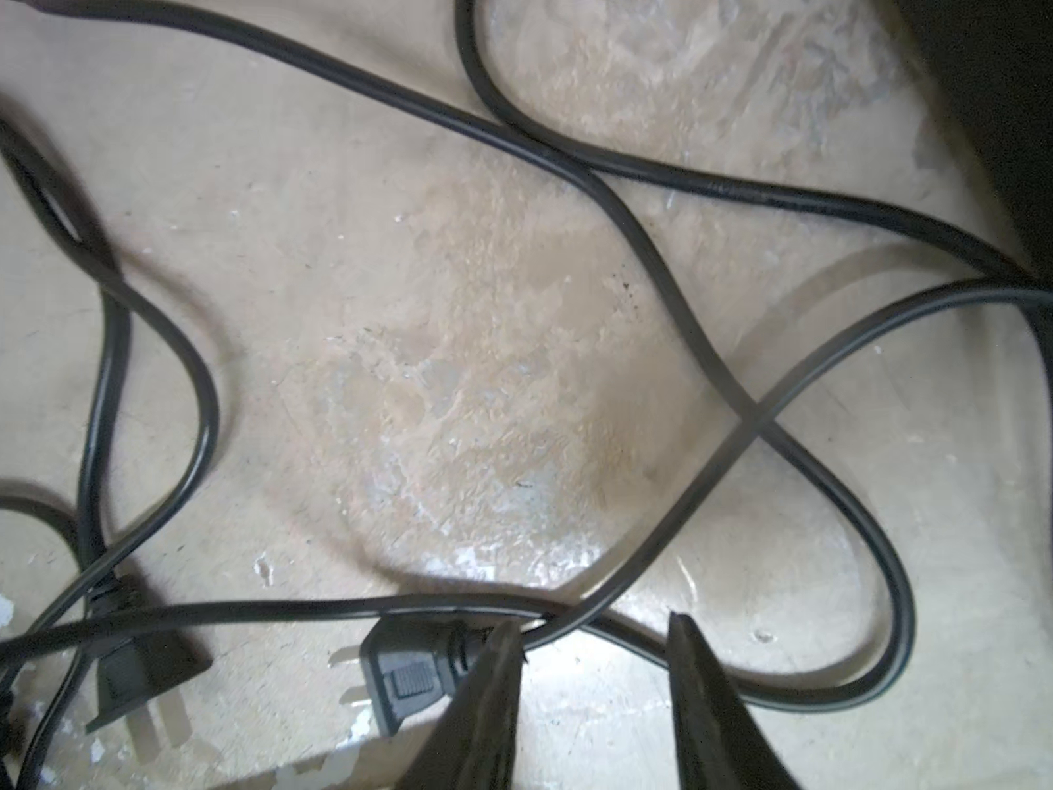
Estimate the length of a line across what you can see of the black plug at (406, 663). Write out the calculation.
Actual size ≈ 3.4 cm
Edges: (367, 690), (465, 624)
Size in pixels = √((465 - 367)² + (690 - 624)²) = 118 px
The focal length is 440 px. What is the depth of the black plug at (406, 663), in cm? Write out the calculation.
Depth = focal length × actual size / size in pixels = 440 × 3.4 / 118 = 12.7 cm
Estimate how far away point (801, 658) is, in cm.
12.3
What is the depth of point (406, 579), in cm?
13.7
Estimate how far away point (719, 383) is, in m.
0.118
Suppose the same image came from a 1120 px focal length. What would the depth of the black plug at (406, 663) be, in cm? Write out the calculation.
Depth = focal length × actual size / size in pixels = 1120 × 3.4 / 118 = 32.3 cm
